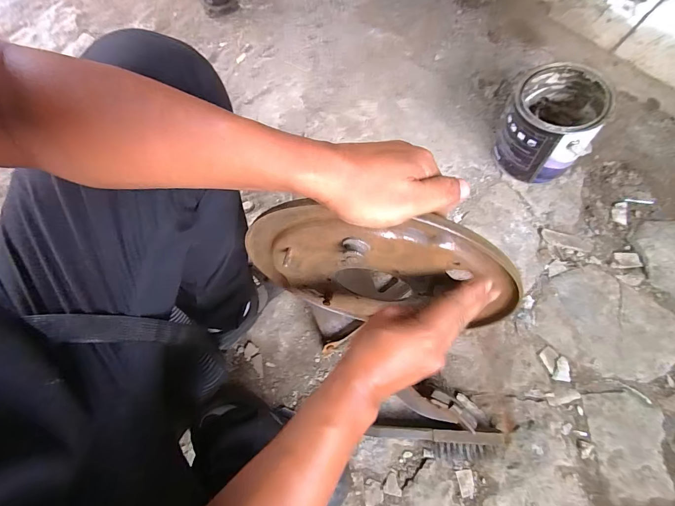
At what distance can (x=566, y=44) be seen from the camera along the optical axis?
78.7 centimetres

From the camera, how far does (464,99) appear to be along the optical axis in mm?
751

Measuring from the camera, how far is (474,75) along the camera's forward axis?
757 millimetres

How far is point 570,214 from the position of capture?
664 mm

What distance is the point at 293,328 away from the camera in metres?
0.63

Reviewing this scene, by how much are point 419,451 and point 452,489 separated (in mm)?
73

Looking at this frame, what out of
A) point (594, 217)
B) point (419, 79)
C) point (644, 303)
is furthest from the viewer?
point (419, 79)

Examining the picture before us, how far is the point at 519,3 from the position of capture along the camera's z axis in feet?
2.73

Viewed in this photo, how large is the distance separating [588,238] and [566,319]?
176 mm

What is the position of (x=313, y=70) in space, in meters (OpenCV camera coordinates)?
(-0.057, -0.428, 0.786)

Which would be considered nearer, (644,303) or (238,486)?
(238,486)

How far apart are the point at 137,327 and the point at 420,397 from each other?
1.405 ft

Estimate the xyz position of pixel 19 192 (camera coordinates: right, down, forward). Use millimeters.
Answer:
(-279, -53, 293)

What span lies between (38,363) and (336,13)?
91.6 centimetres

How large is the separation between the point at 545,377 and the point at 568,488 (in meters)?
0.17

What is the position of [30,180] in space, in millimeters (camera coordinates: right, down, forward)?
(-262, -62, 285)

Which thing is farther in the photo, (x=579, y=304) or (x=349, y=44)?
(x=349, y=44)

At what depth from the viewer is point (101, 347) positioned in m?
0.30

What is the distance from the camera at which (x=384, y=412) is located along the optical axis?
575 millimetres

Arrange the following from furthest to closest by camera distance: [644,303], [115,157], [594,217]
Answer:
[594,217] → [644,303] → [115,157]

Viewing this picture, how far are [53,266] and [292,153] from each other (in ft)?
0.82

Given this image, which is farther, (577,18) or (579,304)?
(577,18)

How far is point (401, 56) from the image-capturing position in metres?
0.78
